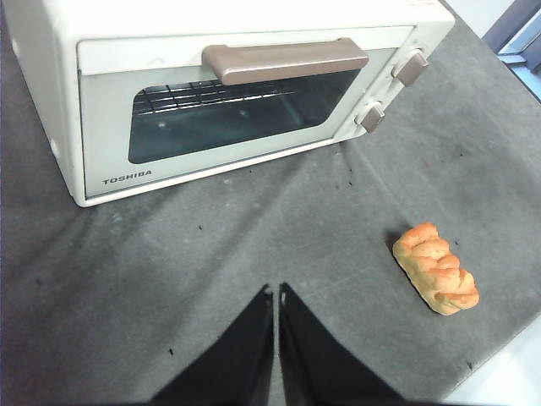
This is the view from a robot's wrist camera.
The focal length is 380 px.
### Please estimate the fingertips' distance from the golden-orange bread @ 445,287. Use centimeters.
33.8 centimeters

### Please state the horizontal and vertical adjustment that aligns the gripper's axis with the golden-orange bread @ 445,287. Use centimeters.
18.0 centimeters right; 15.6 centimeters down

